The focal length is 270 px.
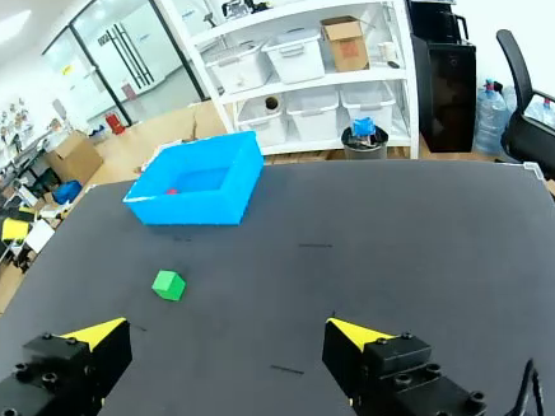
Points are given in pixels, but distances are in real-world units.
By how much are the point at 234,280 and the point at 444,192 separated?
327 millimetres

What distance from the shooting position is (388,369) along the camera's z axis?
72 millimetres

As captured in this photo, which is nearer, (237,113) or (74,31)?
(237,113)

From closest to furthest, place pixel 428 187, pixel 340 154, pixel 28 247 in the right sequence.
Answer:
pixel 428 187 → pixel 340 154 → pixel 28 247

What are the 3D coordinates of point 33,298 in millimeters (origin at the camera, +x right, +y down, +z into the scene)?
(-577, 209, 419)

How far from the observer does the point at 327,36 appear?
1.102 metres

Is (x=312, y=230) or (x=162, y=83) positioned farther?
(x=162, y=83)

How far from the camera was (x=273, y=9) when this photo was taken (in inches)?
42.56

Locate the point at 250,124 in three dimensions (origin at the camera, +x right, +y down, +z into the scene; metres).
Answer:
(-0.157, -0.518, 1.597)

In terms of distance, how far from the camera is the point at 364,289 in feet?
0.926

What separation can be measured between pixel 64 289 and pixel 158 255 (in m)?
0.257

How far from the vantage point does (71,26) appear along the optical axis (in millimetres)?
2518

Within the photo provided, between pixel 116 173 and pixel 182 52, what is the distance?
6.095 feet

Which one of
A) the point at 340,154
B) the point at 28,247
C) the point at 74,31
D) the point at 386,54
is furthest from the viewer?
the point at 74,31

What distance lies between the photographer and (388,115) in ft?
4.400

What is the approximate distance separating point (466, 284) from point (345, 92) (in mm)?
1520

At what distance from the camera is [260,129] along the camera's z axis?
63.92 inches

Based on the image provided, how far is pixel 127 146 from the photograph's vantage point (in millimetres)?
3034

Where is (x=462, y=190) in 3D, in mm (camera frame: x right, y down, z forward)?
(281, -32, 335)

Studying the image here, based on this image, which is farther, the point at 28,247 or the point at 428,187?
the point at 28,247

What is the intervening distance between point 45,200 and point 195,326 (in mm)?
3929

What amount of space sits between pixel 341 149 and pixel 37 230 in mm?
2912

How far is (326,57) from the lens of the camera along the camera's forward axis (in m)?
1.336
